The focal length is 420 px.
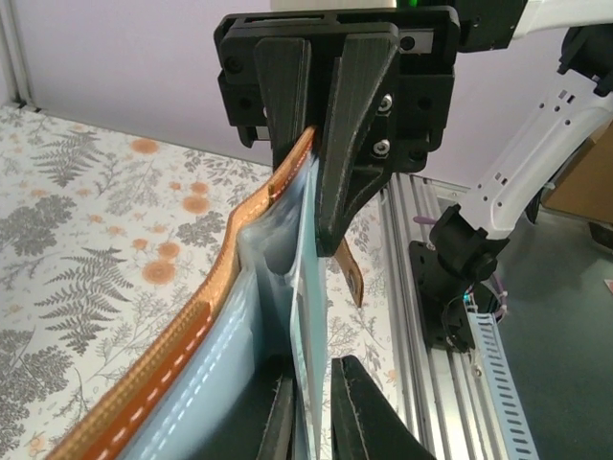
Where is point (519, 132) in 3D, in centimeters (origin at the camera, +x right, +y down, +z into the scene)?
(24.3, -11.1, 47.0)

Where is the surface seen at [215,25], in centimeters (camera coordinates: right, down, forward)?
(-15.3, -34.0, 68.5)

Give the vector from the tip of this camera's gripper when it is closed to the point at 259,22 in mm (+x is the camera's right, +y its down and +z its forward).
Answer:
(-22, -119, 74)

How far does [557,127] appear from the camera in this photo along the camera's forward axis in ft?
1.40

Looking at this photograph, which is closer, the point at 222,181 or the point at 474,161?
the point at 222,181

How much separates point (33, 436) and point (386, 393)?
36.3 centimetres

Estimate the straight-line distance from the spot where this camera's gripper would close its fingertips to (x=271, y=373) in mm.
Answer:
19

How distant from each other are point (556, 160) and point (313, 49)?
0.39 metres

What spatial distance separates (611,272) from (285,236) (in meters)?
0.89

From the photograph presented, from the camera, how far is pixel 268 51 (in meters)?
0.15

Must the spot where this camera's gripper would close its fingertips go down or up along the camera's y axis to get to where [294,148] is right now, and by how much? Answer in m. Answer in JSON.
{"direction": "up", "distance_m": 0.059}

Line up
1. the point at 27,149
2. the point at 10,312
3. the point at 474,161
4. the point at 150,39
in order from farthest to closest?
the point at 474,161 → the point at 150,39 → the point at 27,149 → the point at 10,312

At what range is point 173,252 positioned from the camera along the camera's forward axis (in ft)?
1.87

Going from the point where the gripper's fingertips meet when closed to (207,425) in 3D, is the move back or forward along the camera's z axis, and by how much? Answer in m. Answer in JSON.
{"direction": "back", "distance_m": 0.034}

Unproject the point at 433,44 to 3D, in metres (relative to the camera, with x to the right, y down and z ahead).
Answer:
(0.051, -0.075, 0.167)

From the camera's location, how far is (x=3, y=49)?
0.70 metres

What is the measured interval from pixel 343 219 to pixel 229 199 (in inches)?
21.73

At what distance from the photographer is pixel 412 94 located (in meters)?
0.18

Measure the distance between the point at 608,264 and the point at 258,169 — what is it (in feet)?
2.27

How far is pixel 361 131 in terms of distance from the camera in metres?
0.14

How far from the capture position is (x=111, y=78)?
0.75 meters

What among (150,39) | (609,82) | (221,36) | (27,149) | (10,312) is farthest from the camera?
(150,39)

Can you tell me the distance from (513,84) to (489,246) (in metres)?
0.38

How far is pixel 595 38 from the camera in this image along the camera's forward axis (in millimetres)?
391

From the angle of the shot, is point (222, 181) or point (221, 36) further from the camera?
point (222, 181)

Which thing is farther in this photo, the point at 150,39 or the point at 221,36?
the point at 150,39

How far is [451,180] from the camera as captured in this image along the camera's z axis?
34.26 inches
